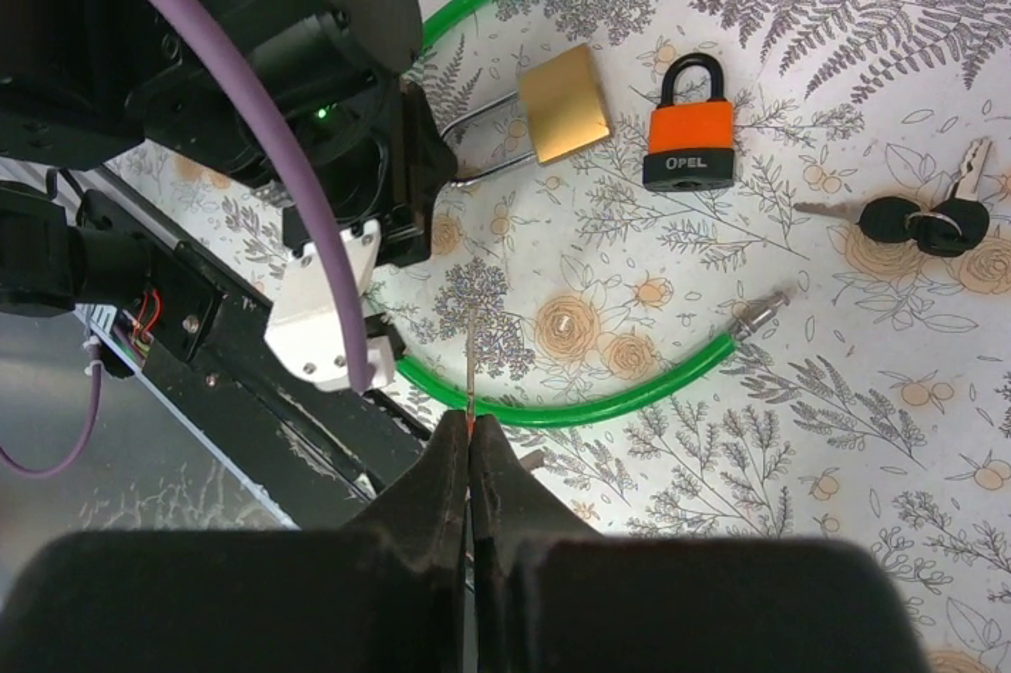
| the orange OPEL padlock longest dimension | 7.5 centimeters |
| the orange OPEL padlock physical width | 4.1 centimeters |
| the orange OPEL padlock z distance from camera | 31.6 centimeters |
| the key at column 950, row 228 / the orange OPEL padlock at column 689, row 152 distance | 12.1 centimeters |
